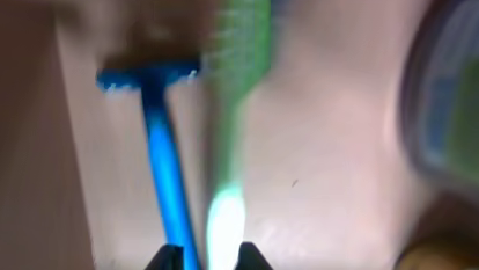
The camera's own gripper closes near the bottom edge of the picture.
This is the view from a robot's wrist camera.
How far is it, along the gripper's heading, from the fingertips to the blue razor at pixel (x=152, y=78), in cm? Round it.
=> about 7 centimeters
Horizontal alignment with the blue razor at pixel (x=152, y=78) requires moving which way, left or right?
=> left
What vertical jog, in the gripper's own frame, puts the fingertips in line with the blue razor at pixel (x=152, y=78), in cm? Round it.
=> 3 centimeters up
